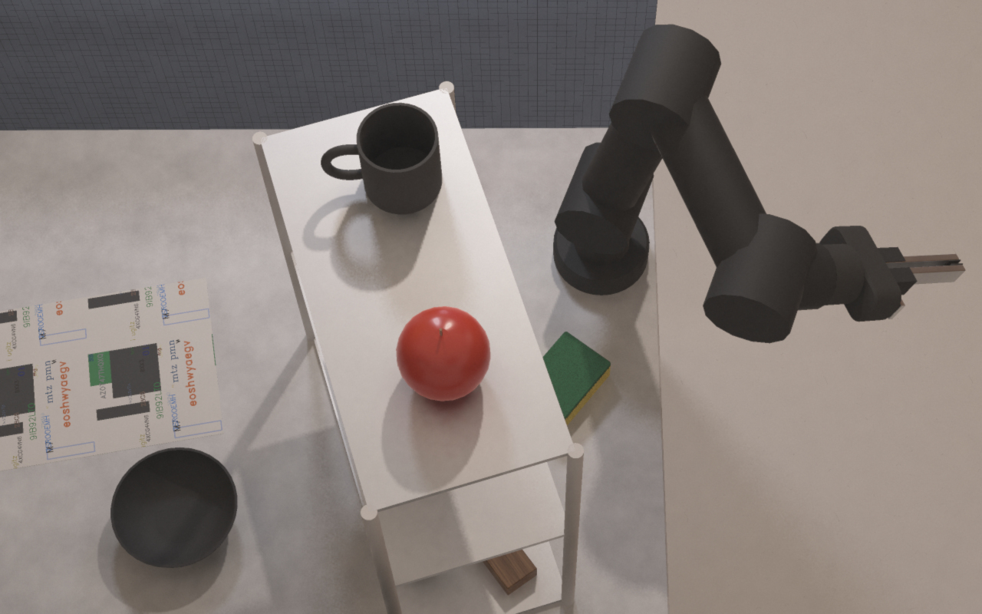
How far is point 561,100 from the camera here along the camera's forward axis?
8.027ft

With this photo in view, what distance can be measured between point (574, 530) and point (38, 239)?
33.23 inches

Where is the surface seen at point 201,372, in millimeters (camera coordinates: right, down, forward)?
(-346, 78, 2067)

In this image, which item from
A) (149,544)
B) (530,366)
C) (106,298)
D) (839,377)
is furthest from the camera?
(839,377)

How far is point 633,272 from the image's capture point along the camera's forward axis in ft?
6.813

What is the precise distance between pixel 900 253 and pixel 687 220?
1.399m

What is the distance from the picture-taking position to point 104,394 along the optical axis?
205.7cm

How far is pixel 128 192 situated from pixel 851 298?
938mm

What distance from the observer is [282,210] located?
5.421ft

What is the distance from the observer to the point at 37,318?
6.905ft

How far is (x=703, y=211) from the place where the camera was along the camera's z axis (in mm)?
1713

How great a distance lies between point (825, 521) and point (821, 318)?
38.5 cm

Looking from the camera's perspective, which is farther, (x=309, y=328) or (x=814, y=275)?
(x=309, y=328)

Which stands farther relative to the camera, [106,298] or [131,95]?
[131,95]

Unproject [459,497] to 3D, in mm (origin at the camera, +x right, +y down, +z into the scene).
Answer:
(-32, 193, 1749)

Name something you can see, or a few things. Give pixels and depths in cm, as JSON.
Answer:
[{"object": "bowl", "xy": [173, 507], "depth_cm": 198.7}]

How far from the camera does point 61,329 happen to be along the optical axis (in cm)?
209.7

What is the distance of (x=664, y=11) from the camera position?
3.421m
